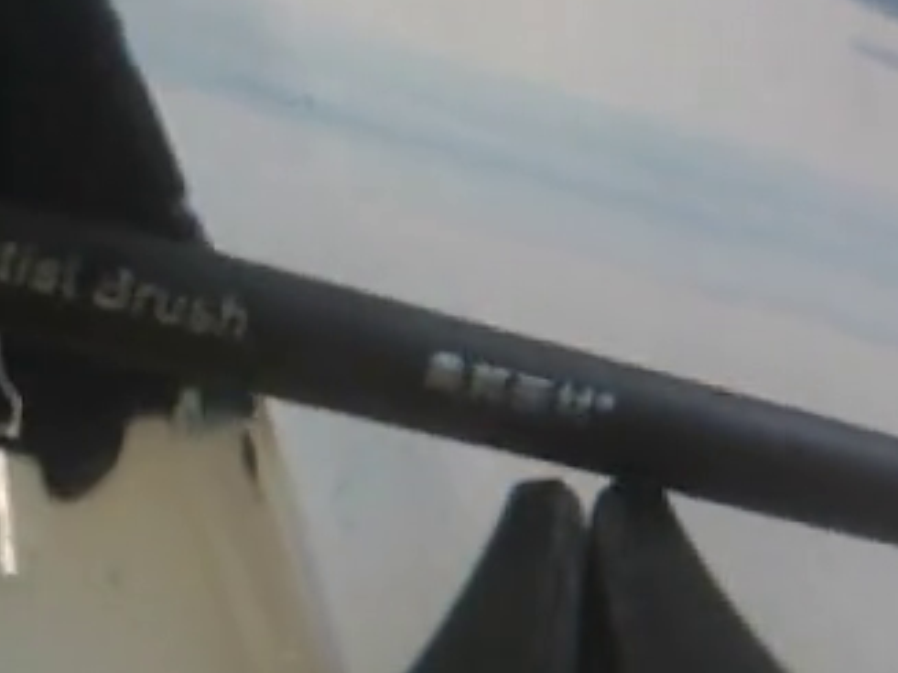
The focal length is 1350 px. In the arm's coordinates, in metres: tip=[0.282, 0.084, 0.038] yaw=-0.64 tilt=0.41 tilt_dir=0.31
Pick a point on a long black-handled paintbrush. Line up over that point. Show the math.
Long black-handled paintbrush: pixel (512, 383)
Where the gripper would land: (503, 526)
Error right in the image ≈ -0.008 m
Error up in the image ≈ 0.021 m
Image right, in the arm's axes = (cos(yaw), sin(yaw)) = (cos(-0.64), sin(-0.64)) = (0.802, -0.597)
Image up, in the arm's axes = (-sin(yaw), cos(yaw)) = (0.597, 0.802)
Move = error right * image right + error up * image up = -0.008 * (0.802, -0.597) + 0.021 * (0.597, 0.802) = (0.006, 0.022) m
Target = tip + move = (0.282, 0.084) + (0.006, 0.022) = (0.288, 0.106) m
Distance to move = sqrt(0.006^2 + 0.022^2) = 0.023 m
Lined up to begin with (within 0.02 m)? 0.023 >= 0.02, so no
